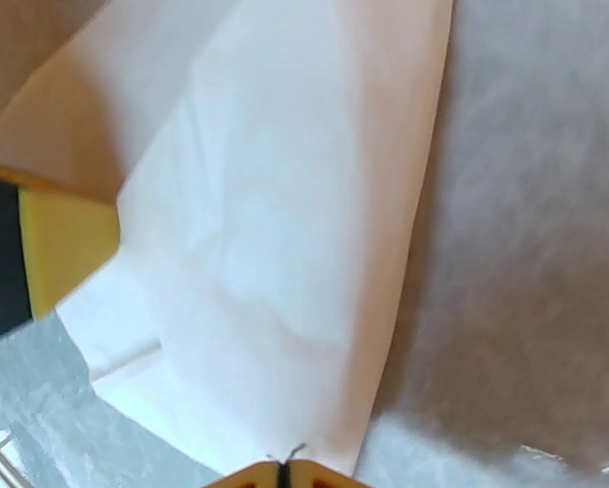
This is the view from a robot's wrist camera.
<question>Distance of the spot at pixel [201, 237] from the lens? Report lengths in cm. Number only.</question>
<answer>13.3</answer>
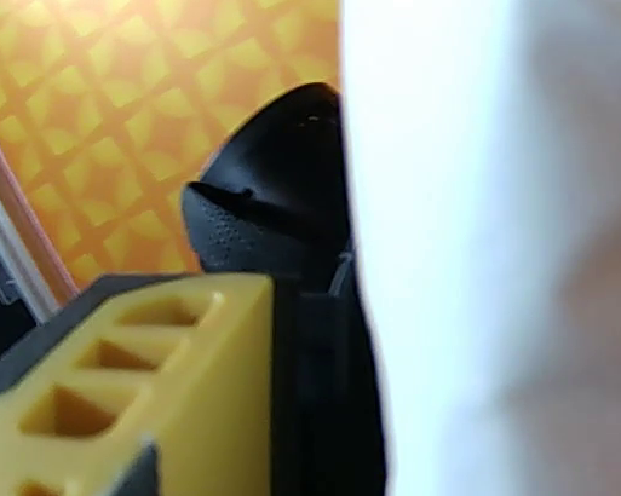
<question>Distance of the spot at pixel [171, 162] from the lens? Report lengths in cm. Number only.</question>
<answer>66.6</answer>
